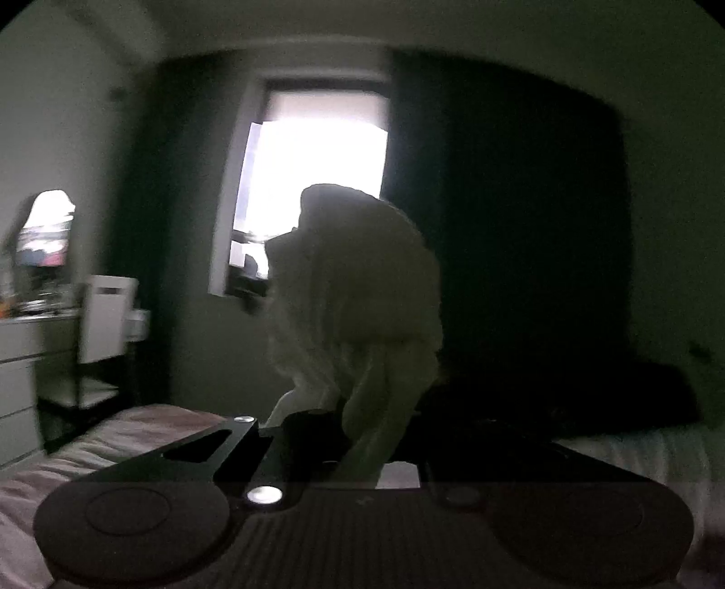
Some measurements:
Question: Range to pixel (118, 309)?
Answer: The depth is 4.0 ft.

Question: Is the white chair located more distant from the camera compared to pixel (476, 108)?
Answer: no

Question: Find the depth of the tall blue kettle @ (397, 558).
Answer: I'd need a view that shows the tall blue kettle, and this one doesn't.

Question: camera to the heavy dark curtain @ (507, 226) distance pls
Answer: Somewhere near 4.9 ft.

